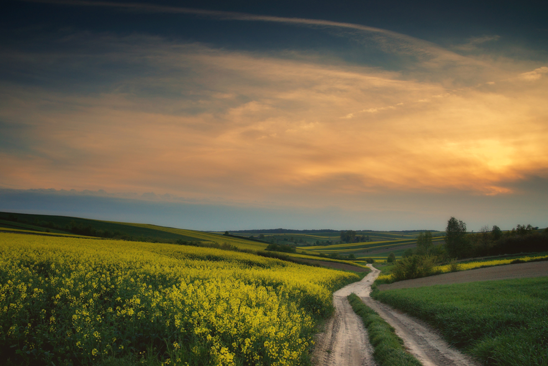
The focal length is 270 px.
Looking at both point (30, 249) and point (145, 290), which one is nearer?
point (145, 290)

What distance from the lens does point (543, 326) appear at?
8749 mm

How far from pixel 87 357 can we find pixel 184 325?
2118mm

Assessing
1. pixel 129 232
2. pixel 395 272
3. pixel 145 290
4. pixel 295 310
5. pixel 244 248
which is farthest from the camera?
pixel 129 232

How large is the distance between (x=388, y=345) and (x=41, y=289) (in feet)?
35.9

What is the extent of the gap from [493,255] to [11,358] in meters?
77.6

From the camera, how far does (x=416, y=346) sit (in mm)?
10659

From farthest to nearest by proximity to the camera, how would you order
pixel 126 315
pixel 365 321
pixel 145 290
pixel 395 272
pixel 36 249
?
pixel 395 272, pixel 36 249, pixel 365 321, pixel 145 290, pixel 126 315

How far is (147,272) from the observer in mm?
13635

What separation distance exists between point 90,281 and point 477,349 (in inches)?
505

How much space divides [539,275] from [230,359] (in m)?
29.5

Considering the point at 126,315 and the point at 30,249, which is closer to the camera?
the point at 126,315

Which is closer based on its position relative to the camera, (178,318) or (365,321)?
(178,318)

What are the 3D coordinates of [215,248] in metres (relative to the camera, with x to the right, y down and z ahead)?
(-10.33, 11.50, 48.00)

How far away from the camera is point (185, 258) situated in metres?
29.1

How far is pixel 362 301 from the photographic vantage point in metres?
22.8

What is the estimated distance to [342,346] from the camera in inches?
413

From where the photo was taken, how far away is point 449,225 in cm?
7158

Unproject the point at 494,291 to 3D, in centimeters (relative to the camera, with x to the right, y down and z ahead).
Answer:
(1323, 656, 1643)

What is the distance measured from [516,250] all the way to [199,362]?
7692cm

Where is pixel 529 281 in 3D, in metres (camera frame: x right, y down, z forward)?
(17.27, 6.72, 18.51)

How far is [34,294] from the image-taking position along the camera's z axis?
7189mm

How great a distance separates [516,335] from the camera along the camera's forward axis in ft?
28.8
